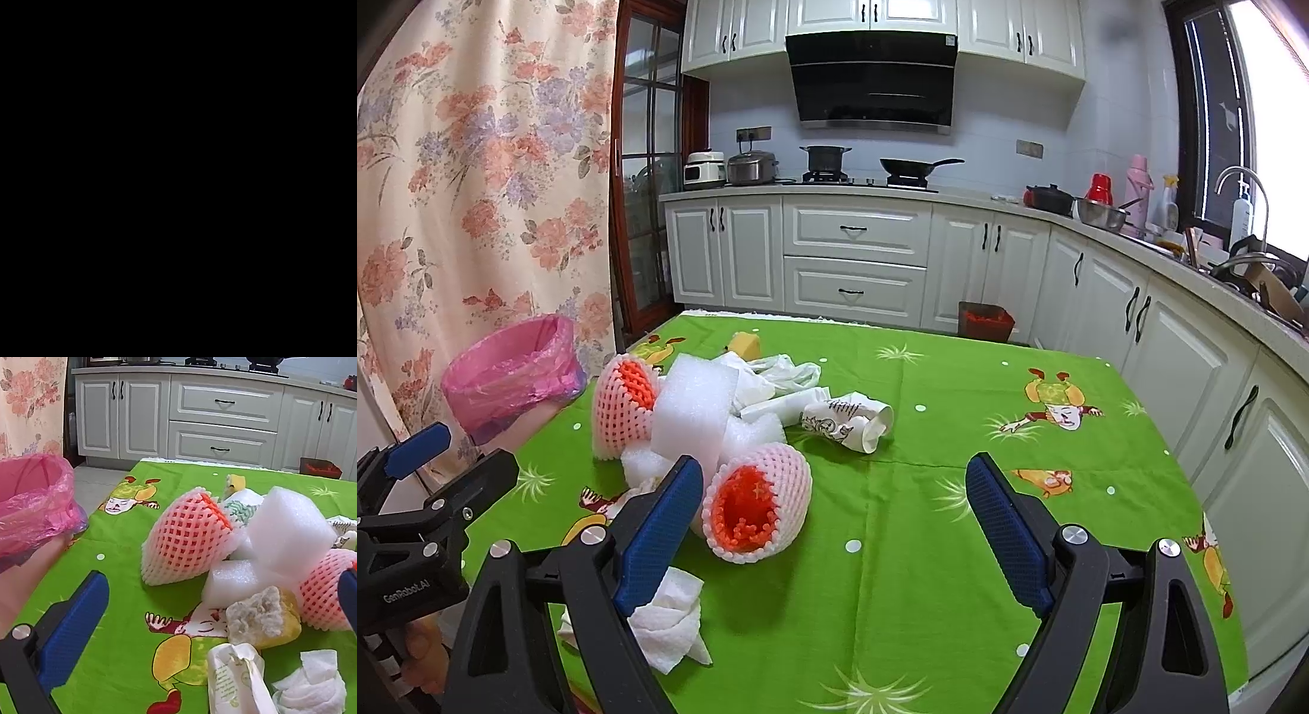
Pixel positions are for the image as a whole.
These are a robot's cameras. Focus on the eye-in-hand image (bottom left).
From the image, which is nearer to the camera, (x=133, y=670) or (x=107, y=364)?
(x=133, y=670)

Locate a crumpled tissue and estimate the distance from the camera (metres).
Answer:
[310, 694], 0.169 metres

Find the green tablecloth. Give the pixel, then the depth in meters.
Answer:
(117, 649), 0.251 meters

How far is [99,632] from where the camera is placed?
26.6 centimetres

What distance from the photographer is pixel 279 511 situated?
0.780 feet

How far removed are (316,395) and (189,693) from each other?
5.873 feet

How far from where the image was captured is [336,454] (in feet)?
5.25

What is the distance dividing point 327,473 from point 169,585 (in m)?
1.54

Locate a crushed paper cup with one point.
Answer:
(243, 699)

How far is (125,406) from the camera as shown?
1.77m

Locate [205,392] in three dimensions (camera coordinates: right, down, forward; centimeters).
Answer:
(15.3, -90.6, 160.2)

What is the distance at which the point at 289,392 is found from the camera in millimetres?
1468

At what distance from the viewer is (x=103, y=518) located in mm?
432

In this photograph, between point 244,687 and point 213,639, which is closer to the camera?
point 244,687

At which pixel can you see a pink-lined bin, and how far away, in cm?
(4, 510), 28.4 cm

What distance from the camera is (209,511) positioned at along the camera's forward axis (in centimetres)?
26.4

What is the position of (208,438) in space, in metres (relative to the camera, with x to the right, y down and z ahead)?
(0.190, -0.647, 1.769)

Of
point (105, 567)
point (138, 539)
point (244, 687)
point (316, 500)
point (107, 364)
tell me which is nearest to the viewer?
point (244, 687)

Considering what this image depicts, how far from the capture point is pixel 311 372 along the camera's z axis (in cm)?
175.7

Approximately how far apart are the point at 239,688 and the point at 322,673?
6.7cm

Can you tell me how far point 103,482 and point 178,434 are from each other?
0.64 metres
